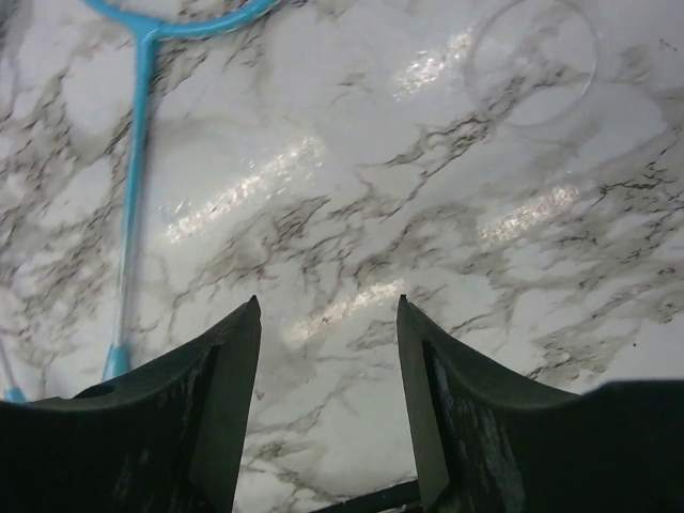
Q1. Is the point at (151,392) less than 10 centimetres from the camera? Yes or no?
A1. Yes.

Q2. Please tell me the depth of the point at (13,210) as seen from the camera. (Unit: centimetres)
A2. 29 centimetres.

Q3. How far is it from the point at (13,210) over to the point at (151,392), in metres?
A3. 0.30 metres.

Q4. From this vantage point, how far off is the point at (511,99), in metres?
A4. 0.22 metres.

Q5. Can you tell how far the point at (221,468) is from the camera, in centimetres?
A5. 10 centimetres.

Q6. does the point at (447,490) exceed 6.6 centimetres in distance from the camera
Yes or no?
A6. Yes.

